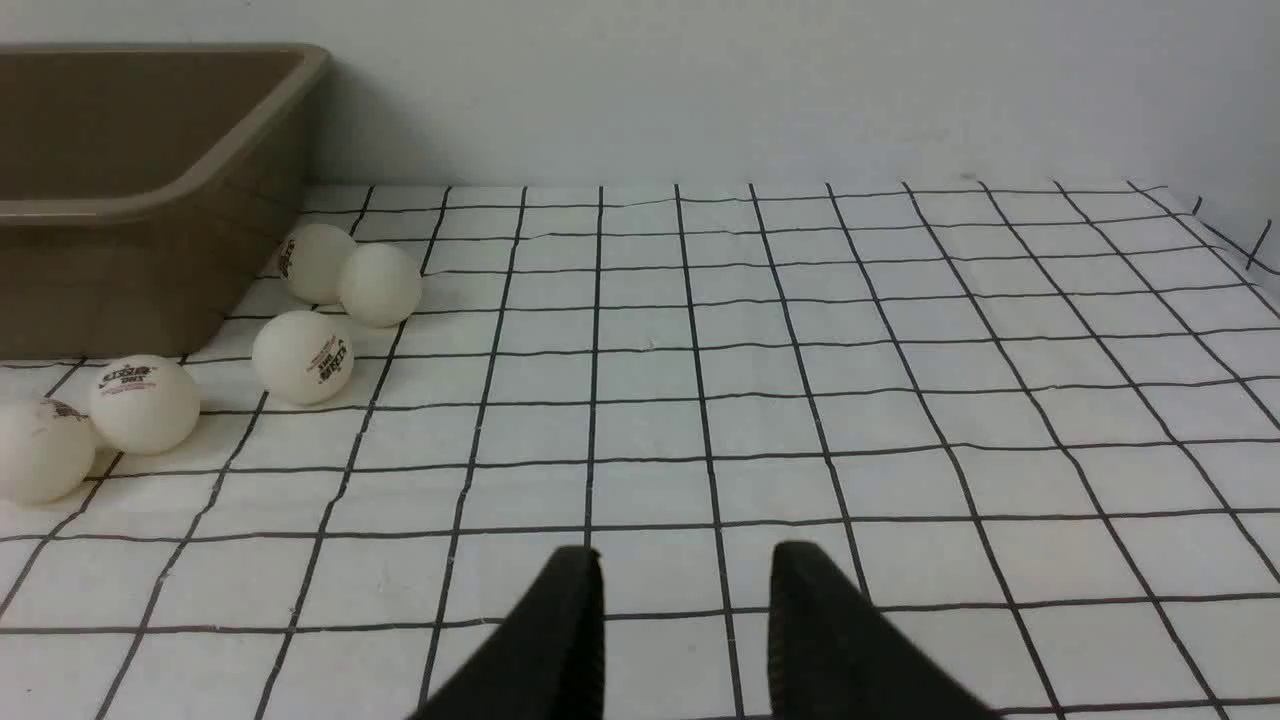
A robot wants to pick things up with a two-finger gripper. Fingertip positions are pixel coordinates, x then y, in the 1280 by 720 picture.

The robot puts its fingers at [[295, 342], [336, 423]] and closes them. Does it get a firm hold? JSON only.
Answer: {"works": false, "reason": "blocked"}

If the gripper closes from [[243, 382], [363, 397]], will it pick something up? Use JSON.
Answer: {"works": false, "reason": "blocked"}

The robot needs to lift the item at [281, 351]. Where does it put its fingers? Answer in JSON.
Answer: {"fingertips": [[281, 413], [358, 356]]}

